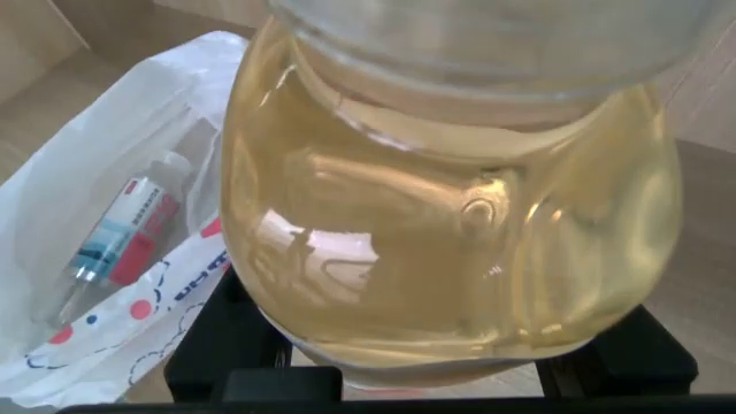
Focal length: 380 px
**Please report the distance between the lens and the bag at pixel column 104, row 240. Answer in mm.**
348

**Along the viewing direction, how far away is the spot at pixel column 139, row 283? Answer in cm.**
28

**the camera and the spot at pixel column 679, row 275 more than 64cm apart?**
no

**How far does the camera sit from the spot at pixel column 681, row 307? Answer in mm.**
324

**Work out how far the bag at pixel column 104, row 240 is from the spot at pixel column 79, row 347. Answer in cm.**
12

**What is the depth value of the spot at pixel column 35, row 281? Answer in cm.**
32

